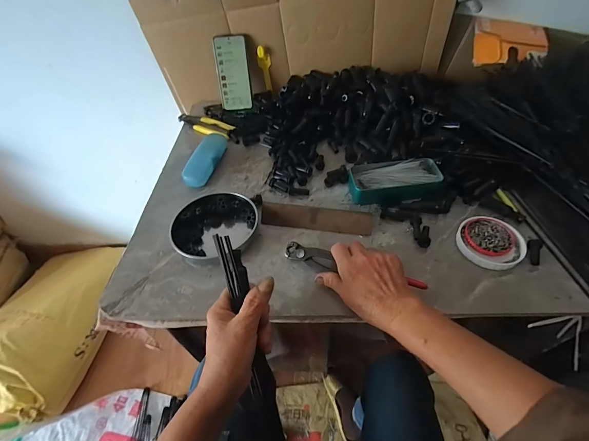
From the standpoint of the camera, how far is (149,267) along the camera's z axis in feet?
1.544

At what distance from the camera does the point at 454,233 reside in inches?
18.60

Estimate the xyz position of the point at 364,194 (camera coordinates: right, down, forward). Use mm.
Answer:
(120, -44, 511)

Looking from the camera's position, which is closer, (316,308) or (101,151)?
(316,308)

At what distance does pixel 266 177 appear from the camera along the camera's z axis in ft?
1.939

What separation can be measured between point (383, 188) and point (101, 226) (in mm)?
1709

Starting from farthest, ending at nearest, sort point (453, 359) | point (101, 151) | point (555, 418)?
point (101, 151) > point (453, 359) > point (555, 418)

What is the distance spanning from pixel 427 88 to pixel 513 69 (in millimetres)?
176

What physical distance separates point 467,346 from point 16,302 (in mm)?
1515

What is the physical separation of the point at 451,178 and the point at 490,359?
335 millimetres

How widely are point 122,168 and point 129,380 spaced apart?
1305 millimetres

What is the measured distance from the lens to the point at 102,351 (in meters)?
1.134

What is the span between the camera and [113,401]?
1.049 meters

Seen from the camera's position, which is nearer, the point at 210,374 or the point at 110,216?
the point at 210,374

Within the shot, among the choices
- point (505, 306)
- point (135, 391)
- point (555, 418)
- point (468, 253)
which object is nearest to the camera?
point (555, 418)

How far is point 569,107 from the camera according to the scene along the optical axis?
0.520 meters

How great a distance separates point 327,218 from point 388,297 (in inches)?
6.81

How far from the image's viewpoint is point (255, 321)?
32.5 cm

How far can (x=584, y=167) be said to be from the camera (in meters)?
0.466

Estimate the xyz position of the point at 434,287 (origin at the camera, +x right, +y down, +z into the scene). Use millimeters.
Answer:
(197, 95, 420)

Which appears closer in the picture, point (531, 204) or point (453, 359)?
point (453, 359)

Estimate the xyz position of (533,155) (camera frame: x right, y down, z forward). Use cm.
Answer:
(42.1, -11.4, 52.7)

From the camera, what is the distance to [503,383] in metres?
0.261
